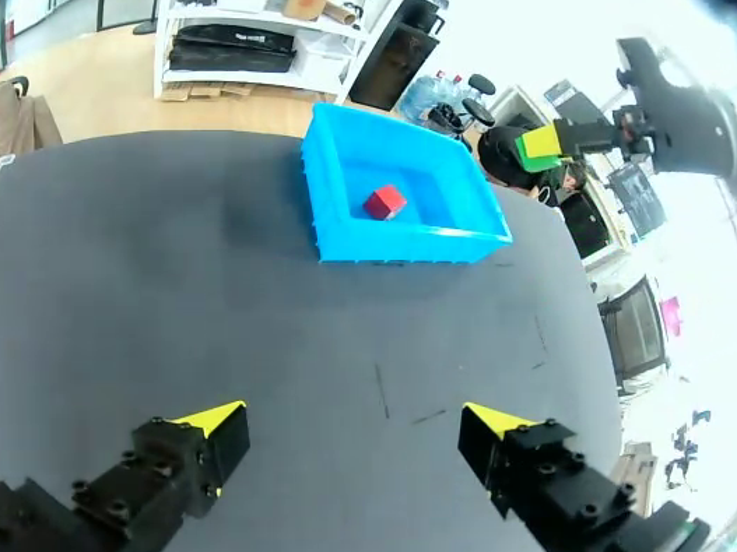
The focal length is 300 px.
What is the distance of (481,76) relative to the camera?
176.0 centimetres

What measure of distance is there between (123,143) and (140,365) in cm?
25.5

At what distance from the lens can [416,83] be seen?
174.2cm

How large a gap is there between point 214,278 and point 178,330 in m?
0.054

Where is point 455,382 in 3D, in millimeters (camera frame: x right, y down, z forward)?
(92, 110, 286)

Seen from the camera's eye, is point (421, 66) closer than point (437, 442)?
No

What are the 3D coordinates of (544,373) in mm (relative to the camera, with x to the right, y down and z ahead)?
(269, 141, 370)

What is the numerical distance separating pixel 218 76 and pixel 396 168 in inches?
57.22

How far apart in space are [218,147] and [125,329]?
0.721 feet

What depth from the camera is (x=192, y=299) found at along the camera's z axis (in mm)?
206

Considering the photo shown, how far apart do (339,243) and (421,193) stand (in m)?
0.190

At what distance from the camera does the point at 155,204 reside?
22.1 centimetres

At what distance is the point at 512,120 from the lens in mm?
2257

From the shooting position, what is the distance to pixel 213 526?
13.1 cm

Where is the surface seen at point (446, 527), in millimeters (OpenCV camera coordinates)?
(84, 250, 208)

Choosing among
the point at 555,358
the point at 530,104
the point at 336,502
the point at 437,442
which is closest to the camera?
the point at 336,502

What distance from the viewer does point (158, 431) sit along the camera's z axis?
0.061 m

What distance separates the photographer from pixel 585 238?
76.64 inches

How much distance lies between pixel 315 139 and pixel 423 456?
0.327 meters

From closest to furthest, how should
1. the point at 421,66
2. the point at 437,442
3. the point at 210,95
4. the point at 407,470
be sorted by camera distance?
1. the point at 407,470
2. the point at 437,442
3. the point at 210,95
4. the point at 421,66

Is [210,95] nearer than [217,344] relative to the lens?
No

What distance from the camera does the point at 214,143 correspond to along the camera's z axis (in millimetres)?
281
